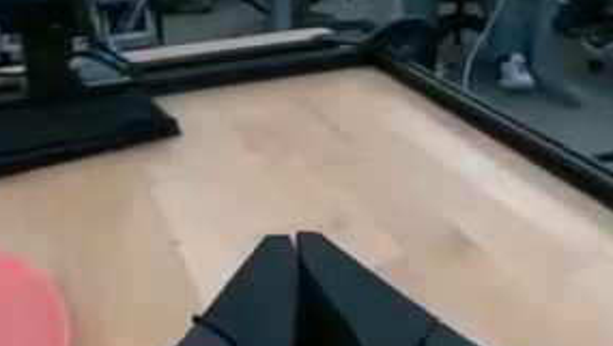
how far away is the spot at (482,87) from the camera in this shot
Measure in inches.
about 124.9 in
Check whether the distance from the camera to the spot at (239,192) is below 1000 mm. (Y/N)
Y
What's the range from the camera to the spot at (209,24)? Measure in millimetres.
about 3436 mm
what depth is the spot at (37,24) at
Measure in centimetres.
about 67.5 cm
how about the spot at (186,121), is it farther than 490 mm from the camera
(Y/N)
Y
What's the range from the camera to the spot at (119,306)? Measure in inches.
about 16.3 in
